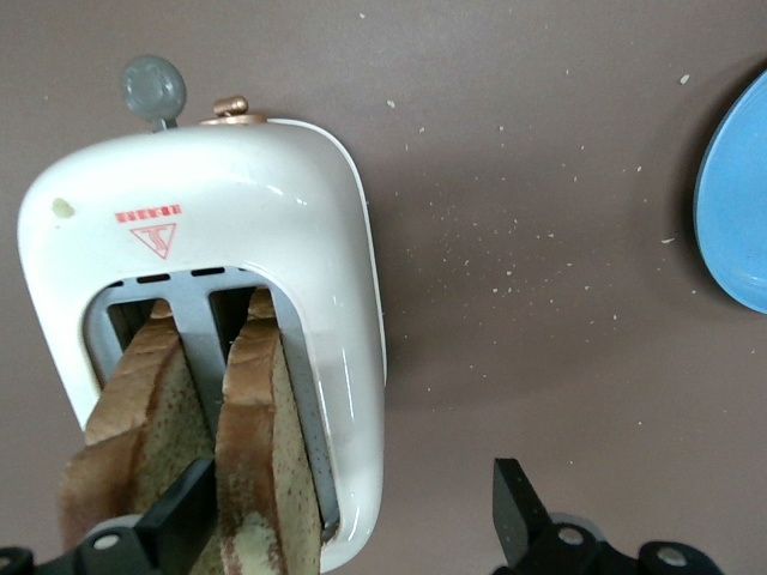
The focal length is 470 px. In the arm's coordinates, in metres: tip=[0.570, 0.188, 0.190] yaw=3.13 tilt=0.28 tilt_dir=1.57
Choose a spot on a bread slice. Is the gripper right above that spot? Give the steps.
Bread slice: at (267, 500)
Where the gripper would land: (363, 397)
Gap right in the image ≈ -0.026 m
Gap up in the image ≈ 0.007 m (measured parallel to the ground, though from here the point appears below the landing spot)
Image right, in the arm's axes = (cos(yaw), sin(yaw)) = (cos(3.13), sin(3.13)) = (-1.000, 0.012)
Image up, in the arm's axes = (-sin(yaw), cos(yaw)) = (-0.012, -1.000)
Move = gap right * image right + gap up * image up = -0.026 * (-1.000, 0.012) + 0.007 * (-0.012, -1.000) = (0.026, -0.007) m
New position = tip + move = (0.570, 0.188) + (0.026, -0.007) = (0.596, 0.181) m
Length of the move = sqrt(0.026^2 + (-0.007)^2) = 0.027 m
Lined up (within 0.02 m)? 0.027 >= 0.02, so no
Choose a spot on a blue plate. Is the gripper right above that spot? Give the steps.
Blue plate: at (731, 194)
Where the gripper would land: (363, 397)
Gap right in the image ≈ 0.257 m
Gap up in the image ≈ 0.059 m
Image right, in the arm's axes = (cos(yaw), sin(yaw)) = (cos(3.13), sin(3.13)) = (-1.000, 0.012)
Image up, in the arm's axes = (-sin(yaw), cos(yaw)) = (-0.012, -1.000)
Move = gap right * image right + gap up * image up = 0.257 * (-1.000, 0.012) + 0.059 * (-0.012, -1.000) = (-0.258, -0.056) m
New position = tip + move = (0.570, 0.188) + (-0.258, -0.056) = (0.312, 0.132) m
Length of the move = sqrt((-0.258)^2 + (-0.056)^2) = 0.264 m
Lined up (within 0.02 m)? 0.264 >= 0.02, so no
